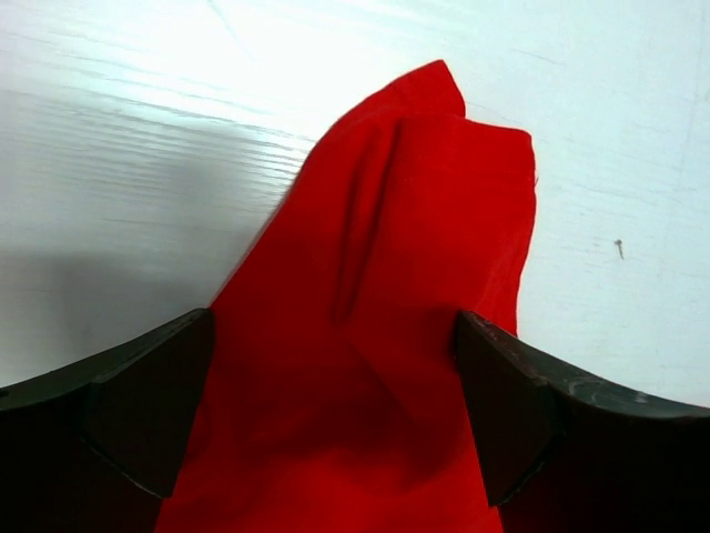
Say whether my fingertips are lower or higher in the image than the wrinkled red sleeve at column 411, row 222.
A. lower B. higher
A
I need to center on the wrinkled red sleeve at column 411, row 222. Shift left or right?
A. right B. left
A
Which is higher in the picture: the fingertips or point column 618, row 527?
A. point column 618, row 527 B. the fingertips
B
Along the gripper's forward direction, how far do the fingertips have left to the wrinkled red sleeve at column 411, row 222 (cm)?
2.6 cm
